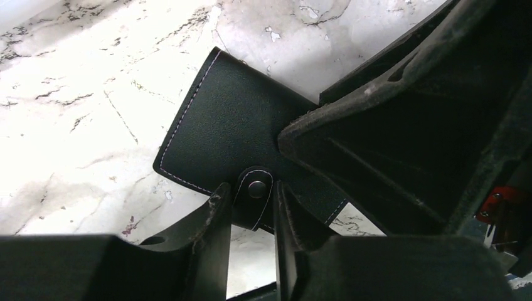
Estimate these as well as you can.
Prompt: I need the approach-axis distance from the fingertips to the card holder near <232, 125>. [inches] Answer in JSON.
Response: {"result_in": 0.8}

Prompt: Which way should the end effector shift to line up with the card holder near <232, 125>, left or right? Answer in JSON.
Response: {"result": "left"}

